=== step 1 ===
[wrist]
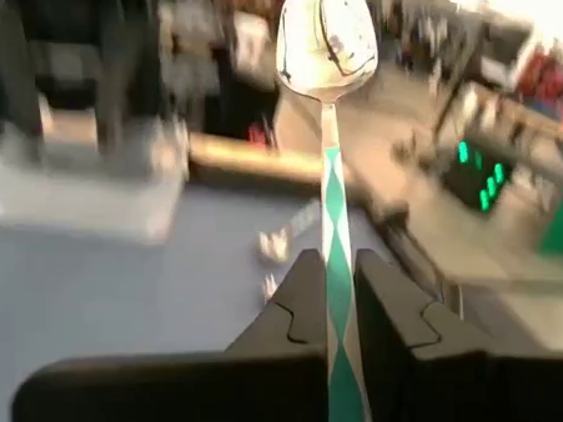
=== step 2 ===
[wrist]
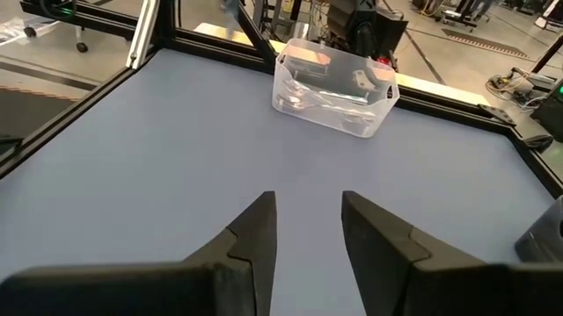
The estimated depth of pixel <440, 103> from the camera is 2.0 ft.
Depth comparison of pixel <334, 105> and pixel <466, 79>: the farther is pixel <466, 79>.
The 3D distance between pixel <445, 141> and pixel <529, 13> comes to 21.0 ft.
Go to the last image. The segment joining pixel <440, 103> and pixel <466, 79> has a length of 10.9 ft.
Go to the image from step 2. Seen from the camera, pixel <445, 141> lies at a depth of 1.7 ft.
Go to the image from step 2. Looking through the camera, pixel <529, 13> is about 16.1 ft away.
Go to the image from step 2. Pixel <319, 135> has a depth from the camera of 1.5 ft.
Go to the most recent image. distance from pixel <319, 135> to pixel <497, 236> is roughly 0.9 ft
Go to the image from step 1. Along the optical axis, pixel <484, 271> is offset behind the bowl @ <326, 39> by 7.4 ft.
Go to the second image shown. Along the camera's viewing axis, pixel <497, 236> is 1.2 ft out.
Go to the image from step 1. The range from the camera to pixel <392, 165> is 12.1 ft.
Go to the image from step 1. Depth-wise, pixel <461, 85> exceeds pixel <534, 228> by 2.0 ft.
